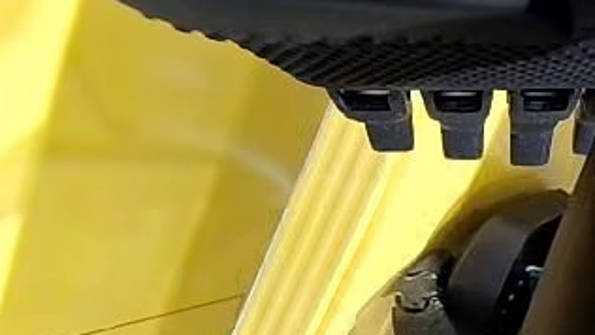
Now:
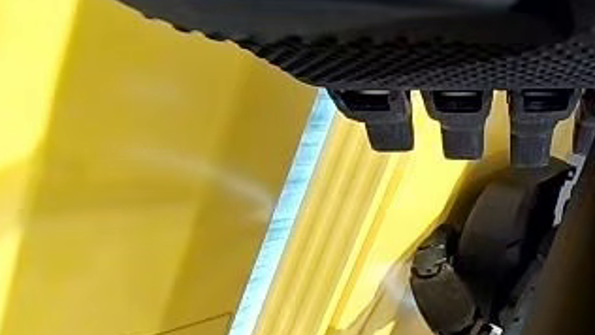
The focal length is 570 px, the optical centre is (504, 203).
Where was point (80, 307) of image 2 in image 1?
[85, 283]
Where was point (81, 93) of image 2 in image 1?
[90, 64]
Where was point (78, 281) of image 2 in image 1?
[83, 256]
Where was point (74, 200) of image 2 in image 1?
[80, 174]
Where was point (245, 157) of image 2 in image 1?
[260, 138]
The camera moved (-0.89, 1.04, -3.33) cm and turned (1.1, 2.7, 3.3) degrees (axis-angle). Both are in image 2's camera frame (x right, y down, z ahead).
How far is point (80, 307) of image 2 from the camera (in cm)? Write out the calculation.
In image 1: (85, 283)
Lens distortion: small
Corrected for the turn = (85, 283) rotated by (-1.1, -2.7, -3.3) degrees = (47, 323)
Disparity in x = 47 - 80 = -33 px
Pixels from centre = 47 - 504 = -457 px
Depth = (focal length * move right - pixels from centre * move ahead) / disparity = (570 * (-0.89) - (-457) * (-3.33)) / (-33) = (-507.3 - 1521.81) / (-33) = -2029.11 / (-33) = 61.5 cm
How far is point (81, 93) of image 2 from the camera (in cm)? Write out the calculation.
In image 1: (90, 64)
Lens distortion: small
Corrected for the turn = (90, 64) rotated by (-1.1, -2.7, -3.3) degrees = (42, 96)
Disparity in x = 42 - 81 = -39 px
Pixels from centre = 42 - 504 = -462 px
Depth = (focal length * move right - pixels from centre * move ahead) / disparity = (570 * (-0.89) - (-462) * (-3.33)) / (-39) = (-507.3 - 1538.46) / (-39) = -2045.76 / (-39) = 52.5 cm
